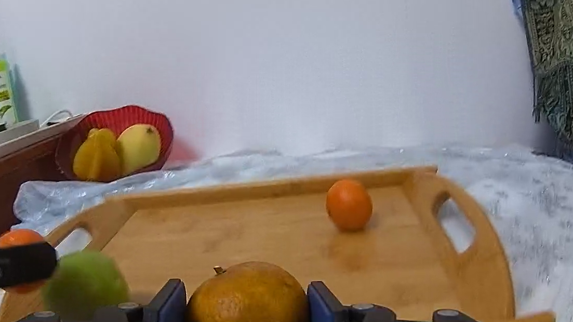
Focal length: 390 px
the tray located at column 251, row 227 / the small orange located at column 348, row 206 distance (mm) = 95
grip width for the small orange (mm) = 38
the green apple camera distance (mm) = 211
